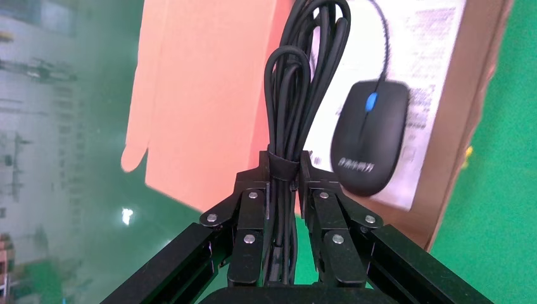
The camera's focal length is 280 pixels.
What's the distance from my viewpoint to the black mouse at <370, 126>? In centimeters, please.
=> about 25.4 centimeters
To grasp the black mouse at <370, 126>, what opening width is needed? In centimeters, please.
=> about 6.3 centimeters
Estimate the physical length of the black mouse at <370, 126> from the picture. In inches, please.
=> about 4.2 inches
